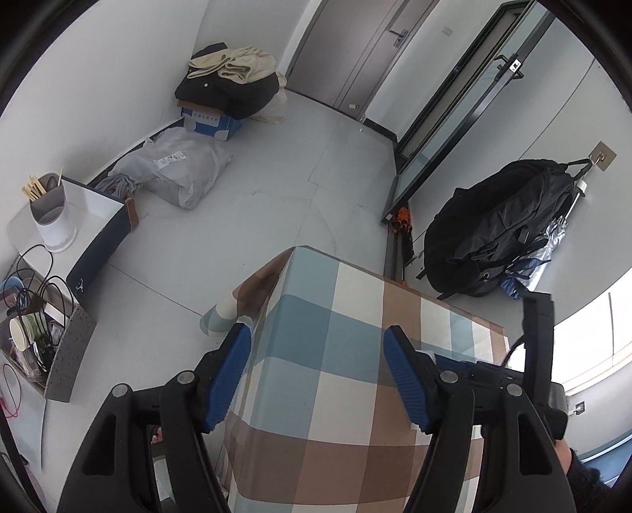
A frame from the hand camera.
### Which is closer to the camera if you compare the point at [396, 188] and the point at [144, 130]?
the point at [144, 130]

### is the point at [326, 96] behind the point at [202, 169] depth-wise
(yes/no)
yes

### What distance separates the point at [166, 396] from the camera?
~61 mm

